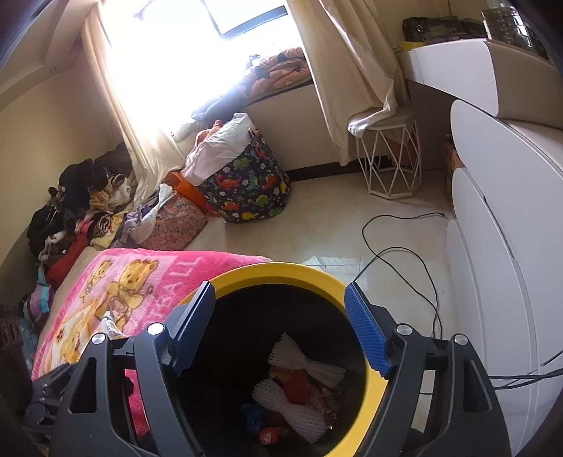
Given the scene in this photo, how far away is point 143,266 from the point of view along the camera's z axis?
44.4 centimetres

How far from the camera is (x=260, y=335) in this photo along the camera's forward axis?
318mm

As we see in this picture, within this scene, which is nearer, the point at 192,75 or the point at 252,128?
the point at 252,128

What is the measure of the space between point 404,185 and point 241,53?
150.2 centimetres

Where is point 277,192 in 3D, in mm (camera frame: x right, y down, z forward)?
(-15, -232, 1293)

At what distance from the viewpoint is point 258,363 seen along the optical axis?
12.97 inches

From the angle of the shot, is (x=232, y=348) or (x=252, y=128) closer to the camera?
(x=232, y=348)

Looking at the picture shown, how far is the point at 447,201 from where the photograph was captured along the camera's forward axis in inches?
32.74

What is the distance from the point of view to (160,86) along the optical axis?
1.517m

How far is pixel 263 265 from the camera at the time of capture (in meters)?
0.269

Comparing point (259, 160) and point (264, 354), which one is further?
point (259, 160)

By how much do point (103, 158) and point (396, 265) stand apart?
2339mm

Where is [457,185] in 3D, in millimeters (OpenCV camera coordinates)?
(520, -135, 465)

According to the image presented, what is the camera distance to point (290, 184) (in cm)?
151.6

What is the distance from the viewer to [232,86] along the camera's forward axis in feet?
3.825

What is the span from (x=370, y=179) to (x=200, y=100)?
1.368 metres

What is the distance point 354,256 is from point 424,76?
2.541 feet

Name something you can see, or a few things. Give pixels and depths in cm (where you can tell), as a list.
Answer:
- white wire stool (391, 158)
- black cable (397, 256)
- dinosaur-print laundry basket (246, 183): 115.4 cm
